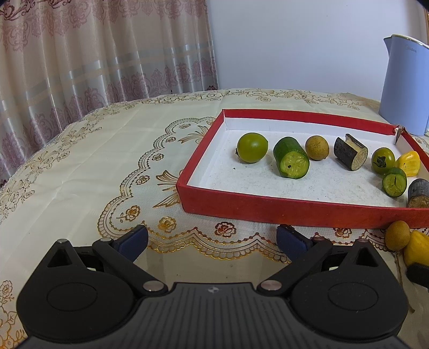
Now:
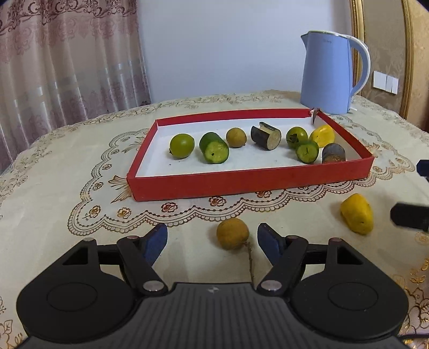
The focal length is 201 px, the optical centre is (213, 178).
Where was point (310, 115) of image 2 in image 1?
[394, 134]
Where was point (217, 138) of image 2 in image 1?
[296, 147]
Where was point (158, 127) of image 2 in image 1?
[225, 118]
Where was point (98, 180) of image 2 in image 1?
[145, 173]
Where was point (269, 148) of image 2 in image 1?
[352, 168]
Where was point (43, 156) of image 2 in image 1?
[92, 132]
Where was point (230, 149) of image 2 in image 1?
[310, 163]
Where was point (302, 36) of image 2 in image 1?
[384, 39]
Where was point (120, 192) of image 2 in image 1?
[167, 194]
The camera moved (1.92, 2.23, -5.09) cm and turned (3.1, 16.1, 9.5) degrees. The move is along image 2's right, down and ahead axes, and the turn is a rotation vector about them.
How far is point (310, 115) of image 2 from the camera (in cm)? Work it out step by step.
Match in image 1: (394, 134)
Lens distortion: too large to triangulate
Estimated depth ≈ 35.8 cm
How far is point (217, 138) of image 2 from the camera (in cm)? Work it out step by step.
Match in image 1: (296, 147)
Lens distortion: too large to triangulate
Estimated depth ≈ 26.4 cm
